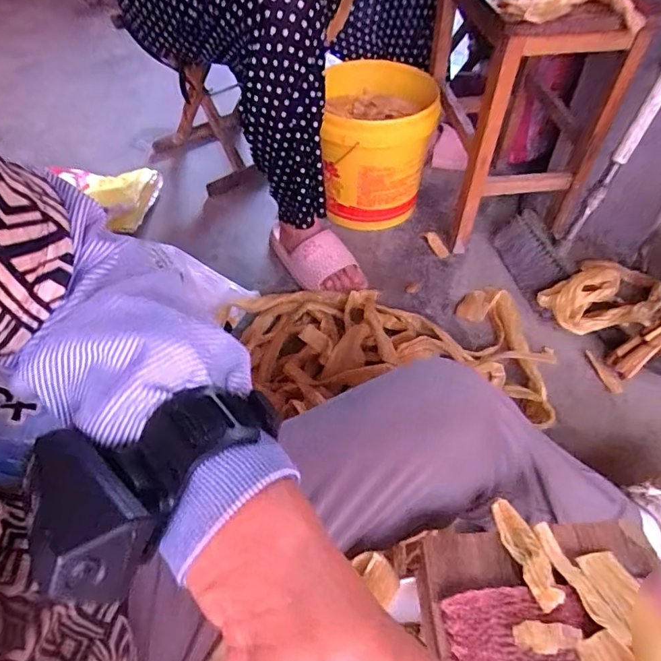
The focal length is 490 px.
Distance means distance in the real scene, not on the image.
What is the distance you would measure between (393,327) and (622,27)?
52.7 cm

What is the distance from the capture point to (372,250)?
99.0 cm

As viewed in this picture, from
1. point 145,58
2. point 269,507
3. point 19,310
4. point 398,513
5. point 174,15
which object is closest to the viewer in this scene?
point 269,507

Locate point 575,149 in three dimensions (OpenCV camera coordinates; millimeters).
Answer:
(445, -330, 903)

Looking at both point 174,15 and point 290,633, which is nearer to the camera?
point 290,633

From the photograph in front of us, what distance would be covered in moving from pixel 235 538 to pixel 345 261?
2.506 ft

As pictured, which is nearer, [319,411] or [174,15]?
[319,411]

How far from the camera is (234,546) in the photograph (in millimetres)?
170

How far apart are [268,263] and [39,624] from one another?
809 mm

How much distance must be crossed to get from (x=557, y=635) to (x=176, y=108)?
5.694 feet

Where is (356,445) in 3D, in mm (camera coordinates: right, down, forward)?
(19, 85, 362)

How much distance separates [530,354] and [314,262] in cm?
40.4

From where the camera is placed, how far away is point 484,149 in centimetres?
81.8

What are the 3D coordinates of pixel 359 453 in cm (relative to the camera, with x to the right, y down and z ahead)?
(2.1, 8.9, 35.8)

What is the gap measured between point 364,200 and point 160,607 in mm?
807

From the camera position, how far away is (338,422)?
374mm

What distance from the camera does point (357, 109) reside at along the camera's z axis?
0.974 meters

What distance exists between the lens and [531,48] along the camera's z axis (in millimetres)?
704

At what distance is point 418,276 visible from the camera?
3.118 ft

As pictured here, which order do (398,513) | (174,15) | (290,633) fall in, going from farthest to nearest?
(174,15) → (398,513) → (290,633)

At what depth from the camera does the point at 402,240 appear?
1.022 meters

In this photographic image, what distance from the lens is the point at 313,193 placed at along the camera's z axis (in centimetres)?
80.8

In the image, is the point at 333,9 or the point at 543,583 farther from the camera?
the point at 333,9
